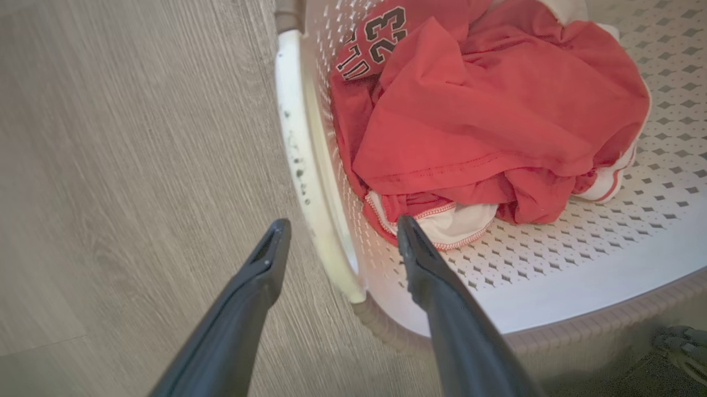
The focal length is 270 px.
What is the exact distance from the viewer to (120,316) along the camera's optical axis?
29.0 cm

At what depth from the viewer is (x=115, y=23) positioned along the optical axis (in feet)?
0.765

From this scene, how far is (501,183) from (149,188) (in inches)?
12.71

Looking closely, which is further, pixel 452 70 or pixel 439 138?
pixel 439 138

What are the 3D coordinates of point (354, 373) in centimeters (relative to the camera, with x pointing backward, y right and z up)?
(-32.9, 0.3, -22.8)

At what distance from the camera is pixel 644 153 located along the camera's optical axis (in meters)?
0.212

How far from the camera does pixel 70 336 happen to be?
293 millimetres

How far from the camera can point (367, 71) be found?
0.663 feet

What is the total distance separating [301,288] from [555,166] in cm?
25.8

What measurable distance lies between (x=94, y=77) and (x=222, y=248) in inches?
7.92

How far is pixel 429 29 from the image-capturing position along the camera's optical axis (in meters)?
0.160

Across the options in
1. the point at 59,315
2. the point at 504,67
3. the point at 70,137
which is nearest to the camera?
the point at 504,67

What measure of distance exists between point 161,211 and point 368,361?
0.954ft

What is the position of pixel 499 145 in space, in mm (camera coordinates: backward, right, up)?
(-189, 104, 31)

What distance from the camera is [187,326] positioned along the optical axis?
0.968 feet

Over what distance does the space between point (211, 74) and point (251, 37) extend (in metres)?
0.050

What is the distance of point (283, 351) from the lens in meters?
0.314

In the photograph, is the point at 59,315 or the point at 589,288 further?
the point at 59,315

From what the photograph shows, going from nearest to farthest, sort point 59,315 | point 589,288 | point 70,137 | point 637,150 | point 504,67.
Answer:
point 589,288 < point 504,67 < point 637,150 < point 70,137 < point 59,315

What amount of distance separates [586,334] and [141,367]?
43.2 centimetres

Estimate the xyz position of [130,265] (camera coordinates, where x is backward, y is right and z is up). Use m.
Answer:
(-0.277, -0.235, -0.081)

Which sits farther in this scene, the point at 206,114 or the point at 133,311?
the point at 133,311

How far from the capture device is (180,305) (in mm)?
289
